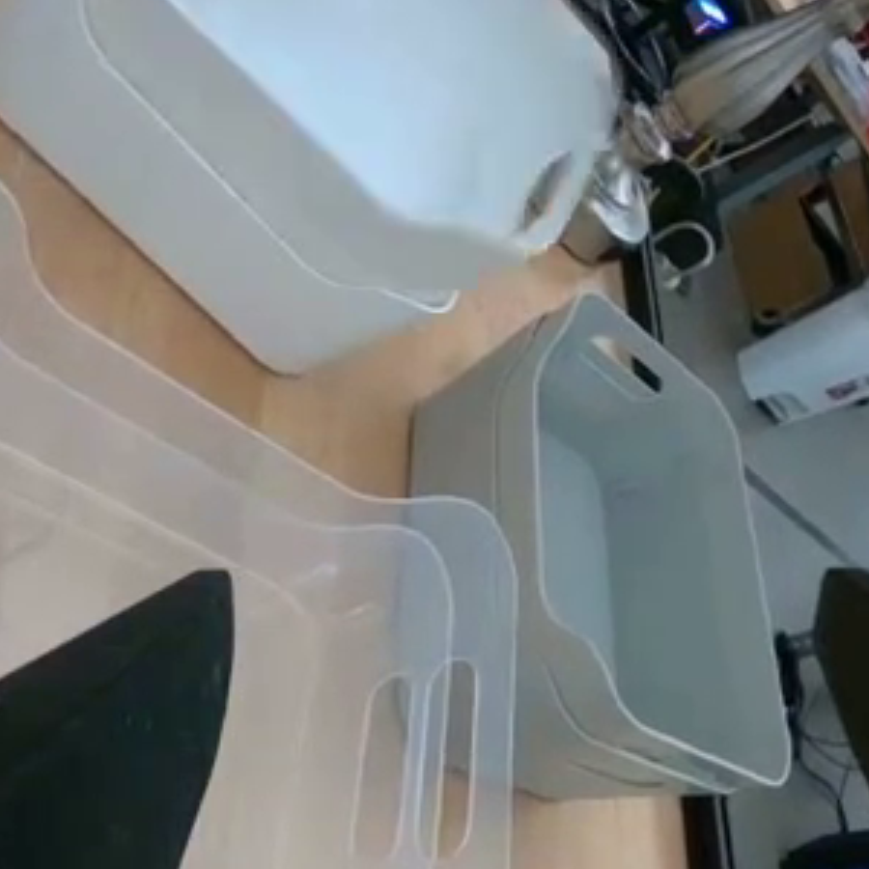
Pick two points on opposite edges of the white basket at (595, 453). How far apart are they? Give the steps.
Physical size ≈ 19.3 cm
Edge pixels: (549, 317), (634, 790)
Size in pixels = sqrt((634 - 549)^2 + (790 - 317)^2) = 481 px
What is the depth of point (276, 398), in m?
0.385
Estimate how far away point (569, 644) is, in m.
0.320
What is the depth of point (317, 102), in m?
0.402
